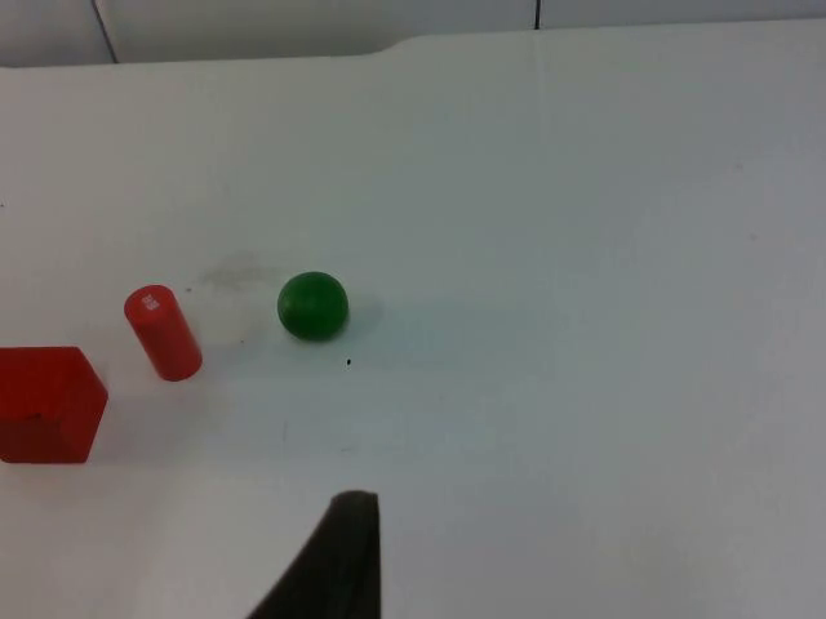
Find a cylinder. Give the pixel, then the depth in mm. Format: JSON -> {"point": [163, 333], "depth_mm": 455}
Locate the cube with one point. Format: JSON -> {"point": [48, 404]}
